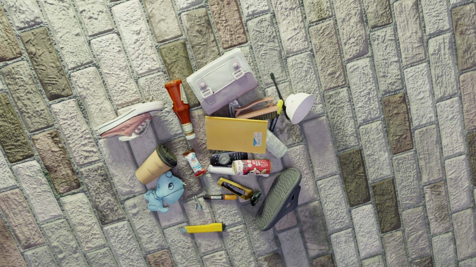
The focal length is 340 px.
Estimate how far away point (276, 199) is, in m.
1.20
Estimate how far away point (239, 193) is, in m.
1.20
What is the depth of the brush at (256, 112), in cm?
115.7
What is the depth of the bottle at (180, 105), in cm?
114.2
